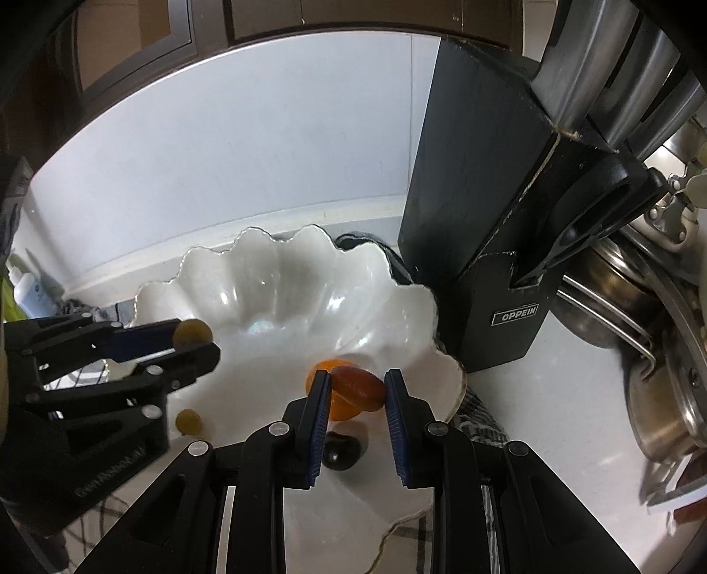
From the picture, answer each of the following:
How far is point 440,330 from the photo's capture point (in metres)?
0.20

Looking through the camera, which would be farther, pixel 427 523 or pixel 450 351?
pixel 450 351

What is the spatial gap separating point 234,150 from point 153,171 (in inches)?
3.88

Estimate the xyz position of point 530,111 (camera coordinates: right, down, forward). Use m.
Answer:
(0.060, -0.067, 0.062)

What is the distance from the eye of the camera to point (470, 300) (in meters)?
0.16

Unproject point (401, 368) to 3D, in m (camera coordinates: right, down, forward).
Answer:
(0.031, 0.045, 0.184)

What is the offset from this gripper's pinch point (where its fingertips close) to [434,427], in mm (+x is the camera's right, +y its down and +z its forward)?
(22, 1, -56)

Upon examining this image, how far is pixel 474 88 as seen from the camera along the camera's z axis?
0.09 m

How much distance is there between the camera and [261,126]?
0.20m

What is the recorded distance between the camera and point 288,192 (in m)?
0.27

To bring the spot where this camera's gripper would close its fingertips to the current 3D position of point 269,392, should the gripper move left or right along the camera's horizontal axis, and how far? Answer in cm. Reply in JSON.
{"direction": "left", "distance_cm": 7.3}

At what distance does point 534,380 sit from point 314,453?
220mm

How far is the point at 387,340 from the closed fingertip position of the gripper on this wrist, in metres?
0.08

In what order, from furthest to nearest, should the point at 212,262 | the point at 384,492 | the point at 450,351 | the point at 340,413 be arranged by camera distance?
the point at 212,262
the point at 450,351
the point at 340,413
the point at 384,492

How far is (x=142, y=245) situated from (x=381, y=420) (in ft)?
1.13

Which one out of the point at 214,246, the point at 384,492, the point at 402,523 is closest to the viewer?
the point at 402,523

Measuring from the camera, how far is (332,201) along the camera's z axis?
28.6 cm

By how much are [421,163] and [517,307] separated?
0.410 ft

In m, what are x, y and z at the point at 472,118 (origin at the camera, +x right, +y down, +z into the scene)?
(0.055, -0.089, 0.099)

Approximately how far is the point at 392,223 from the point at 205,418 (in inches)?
10.80

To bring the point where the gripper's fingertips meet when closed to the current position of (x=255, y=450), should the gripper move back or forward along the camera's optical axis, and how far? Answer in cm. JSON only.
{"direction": "back", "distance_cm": 6.6}

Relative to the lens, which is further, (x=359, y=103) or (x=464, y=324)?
(x=359, y=103)

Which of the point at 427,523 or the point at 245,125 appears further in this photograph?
the point at 245,125

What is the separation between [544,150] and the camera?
6.4cm

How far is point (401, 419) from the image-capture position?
0.08 metres

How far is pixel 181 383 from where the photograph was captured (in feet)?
0.35

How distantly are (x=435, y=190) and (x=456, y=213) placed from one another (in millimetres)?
35
